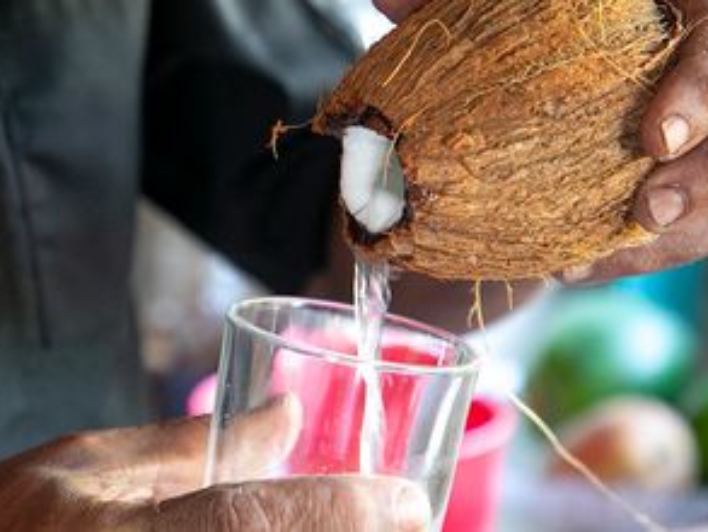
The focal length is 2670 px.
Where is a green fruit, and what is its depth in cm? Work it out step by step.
Pixel: (610, 354)
Opposite edges: (527, 380), (689, 332)
Apparent span = √((689 - 527)² + (380 - 332)²) = 169 px
True span ≈ 10.4 cm
Distance = focal length × true span / apparent span = 2670 × 10.4 / 169 = 164.3 cm
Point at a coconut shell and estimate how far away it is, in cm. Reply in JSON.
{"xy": [513, 122], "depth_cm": 81.2}
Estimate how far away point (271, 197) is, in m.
1.12
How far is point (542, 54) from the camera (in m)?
0.81
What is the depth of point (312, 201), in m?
1.09
